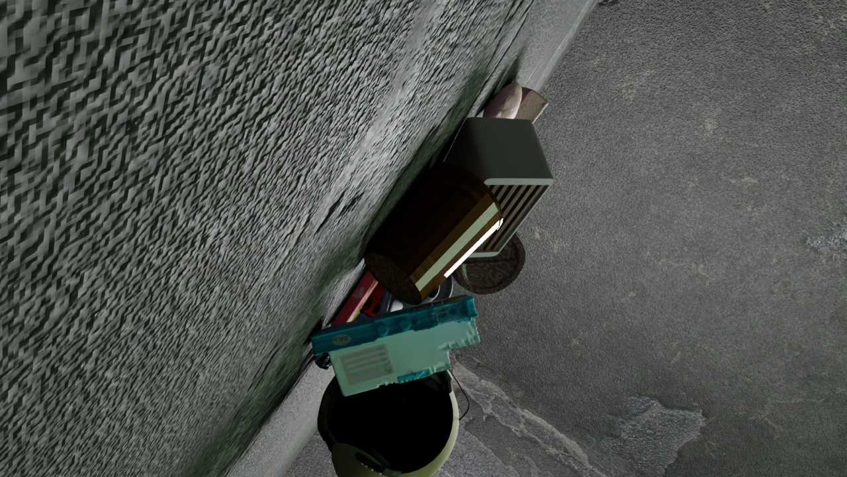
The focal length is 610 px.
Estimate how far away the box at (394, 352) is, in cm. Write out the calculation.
Edges: (313, 353), (477, 312)
Physical size ≈ 24.4 cm
Apparent size = √((477 - 313)² + (353 - 312)²) = 169 px
Distance from the camera = focal length × physical size / apparent size = 610 × 24.4 / 169 = 88.1 cm
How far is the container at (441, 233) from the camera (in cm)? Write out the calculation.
Edges: (379, 283), (482, 182)
Physical size ≈ 20.1 cm
Apparent size = √((482 - 379)² + (283 - 182)²) = 144 px
Distance from the camera = focal length × physical size / apparent size = 610 × 20.1 / 144 = 85.1 cm
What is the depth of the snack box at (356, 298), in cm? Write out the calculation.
Edges: (369, 271), (332, 325)
Physical size ≈ 10.4 cm
Apparent size = √((369 - 332)² + (325 - 271)²) = 65 px
Distance from the camera = focal length × physical size / apparent size = 610 × 10.4 / 65 = 97.6 cm
